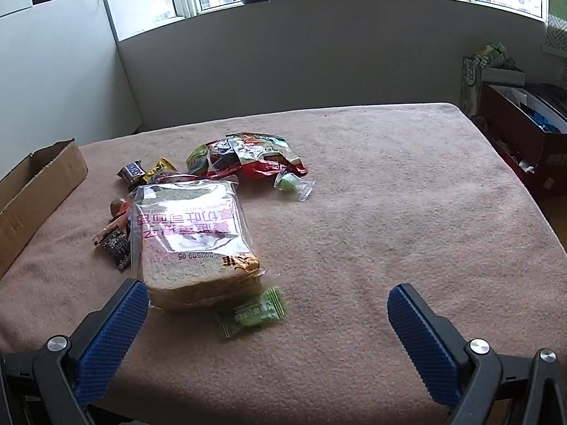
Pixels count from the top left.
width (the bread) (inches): 3.0
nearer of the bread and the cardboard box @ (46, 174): bread
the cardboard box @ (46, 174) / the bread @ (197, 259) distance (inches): 12.2
